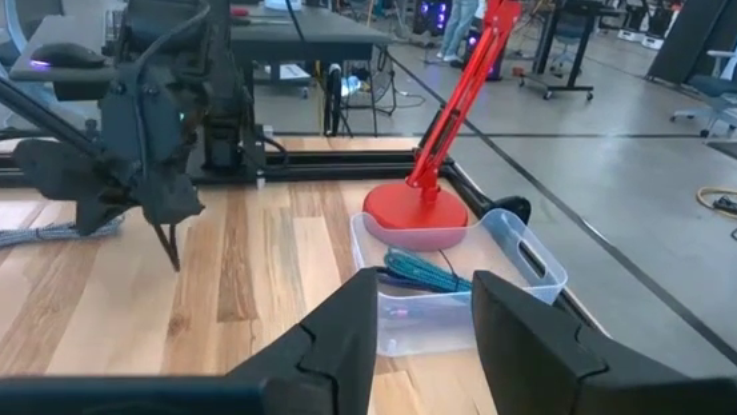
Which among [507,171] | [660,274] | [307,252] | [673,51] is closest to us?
[307,252]

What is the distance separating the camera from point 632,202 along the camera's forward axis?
267.7cm

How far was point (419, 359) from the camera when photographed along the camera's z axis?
39.8 centimetres

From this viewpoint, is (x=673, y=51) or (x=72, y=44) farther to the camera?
(x=673, y=51)

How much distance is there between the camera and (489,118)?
3.80 metres

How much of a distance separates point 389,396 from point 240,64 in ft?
2.58

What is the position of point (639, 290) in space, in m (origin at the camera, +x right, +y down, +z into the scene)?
(1.251, 0.382, 1.935)

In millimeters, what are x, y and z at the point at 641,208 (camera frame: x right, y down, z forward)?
(1704, 9, 2616)

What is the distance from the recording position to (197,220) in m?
0.56

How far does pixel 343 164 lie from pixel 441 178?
0.538 ft

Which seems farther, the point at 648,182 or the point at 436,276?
the point at 648,182

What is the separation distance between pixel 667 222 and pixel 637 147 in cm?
127.0

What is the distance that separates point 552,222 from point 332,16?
175.4cm

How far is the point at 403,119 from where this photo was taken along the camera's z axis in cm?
364.9

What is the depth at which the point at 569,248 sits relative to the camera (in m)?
2.19

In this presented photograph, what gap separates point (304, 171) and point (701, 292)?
7.045 ft

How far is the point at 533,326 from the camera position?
73 millimetres

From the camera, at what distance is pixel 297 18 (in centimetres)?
112.9

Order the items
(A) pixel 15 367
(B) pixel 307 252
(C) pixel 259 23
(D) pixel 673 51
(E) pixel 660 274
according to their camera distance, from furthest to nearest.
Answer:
(D) pixel 673 51, (E) pixel 660 274, (C) pixel 259 23, (B) pixel 307 252, (A) pixel 15 367

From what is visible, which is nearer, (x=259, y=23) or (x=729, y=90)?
(x=259, y=23)

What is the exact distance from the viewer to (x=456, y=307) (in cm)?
37.1

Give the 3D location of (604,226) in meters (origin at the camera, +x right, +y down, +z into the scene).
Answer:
(1.347, 0.107, 2.406)

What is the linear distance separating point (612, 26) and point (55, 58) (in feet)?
21.41
